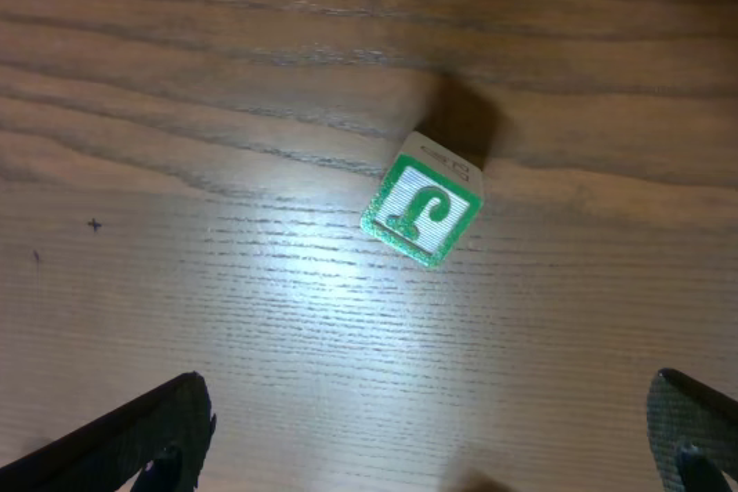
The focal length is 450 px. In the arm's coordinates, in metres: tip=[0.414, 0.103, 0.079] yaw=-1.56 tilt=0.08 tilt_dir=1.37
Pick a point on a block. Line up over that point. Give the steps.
Block: pixel (427, 202)
Where the gripper would land: (437, 275)
Offset right in the image: about -0.004 m
Offset up in the image: about 0.025 m
Image right, in the arm's axes = (cos(yaw), sin(yaw)) = (cos(-1.56), sin(-1.56)) = (0.011, -1.000)
Image up, in the arm's axes = (-sin(yaw), cos(yaw)) = (1.000, 0.011)
Move = offset right * image right + offset up * image up = -0.004 * (0.011, -1.000) + 0.025 * (1.000, 0.011) = (0.025, 0.004) m
Goal = tip + move = (0.414, 0.103) + (0.025, 0.004) = (0.439, 0.107) m
Length of the move = sqrt(0.025^2 + 0.004^2) = 0.025 m
Lined up to begin with (within 0.02 m)? 0.025 >= 0.02, so no
